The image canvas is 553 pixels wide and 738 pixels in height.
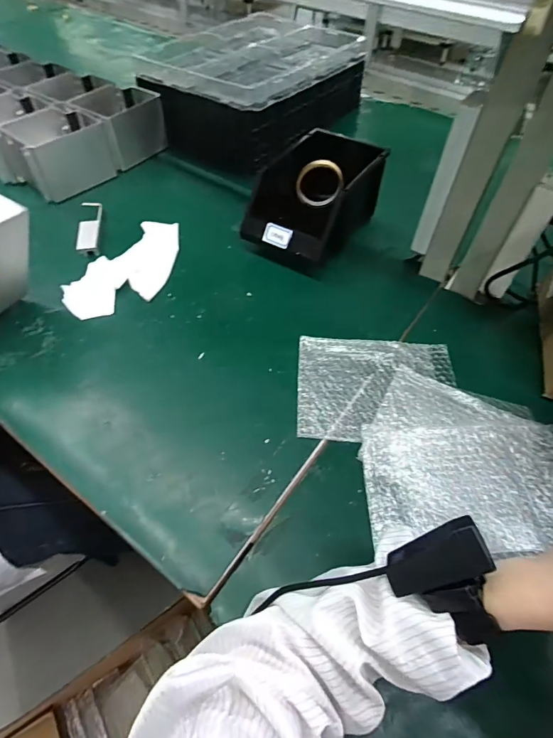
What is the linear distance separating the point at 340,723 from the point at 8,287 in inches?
25.06

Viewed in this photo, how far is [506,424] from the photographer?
1.610 ft

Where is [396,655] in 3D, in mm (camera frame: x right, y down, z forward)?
(78, 187, 260)

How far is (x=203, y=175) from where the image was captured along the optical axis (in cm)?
87.3

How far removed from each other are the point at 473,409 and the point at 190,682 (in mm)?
428

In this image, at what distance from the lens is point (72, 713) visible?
0.78 meters

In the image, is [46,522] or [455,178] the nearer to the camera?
[455,178]

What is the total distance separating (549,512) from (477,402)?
147 mm

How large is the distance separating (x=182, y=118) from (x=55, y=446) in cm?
99.2

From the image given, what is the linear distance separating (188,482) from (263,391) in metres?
0.15

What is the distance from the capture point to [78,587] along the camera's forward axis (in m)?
1.04

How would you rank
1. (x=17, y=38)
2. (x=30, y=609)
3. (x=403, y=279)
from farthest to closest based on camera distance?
(x=17, y=38) > (x=30, y=609) > (x=403, y=279)

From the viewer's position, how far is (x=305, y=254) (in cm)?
63.7

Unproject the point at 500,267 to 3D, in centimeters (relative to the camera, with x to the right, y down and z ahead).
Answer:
(32.4, -14.6, 57.4)

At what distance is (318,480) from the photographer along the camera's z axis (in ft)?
1.52

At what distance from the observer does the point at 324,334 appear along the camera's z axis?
1.972ft

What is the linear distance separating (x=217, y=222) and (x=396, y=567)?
67.5 cm

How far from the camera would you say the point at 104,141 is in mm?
795

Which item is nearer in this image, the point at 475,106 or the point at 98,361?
the point at 475,106

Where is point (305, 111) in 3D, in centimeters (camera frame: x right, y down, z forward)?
(6.5, -58.1, 89.9)

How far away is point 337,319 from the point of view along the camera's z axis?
0.61 metres

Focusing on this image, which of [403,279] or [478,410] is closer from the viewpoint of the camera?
[478,410]

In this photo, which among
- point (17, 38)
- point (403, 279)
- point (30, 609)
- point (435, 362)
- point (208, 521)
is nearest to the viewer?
point (208, 521)
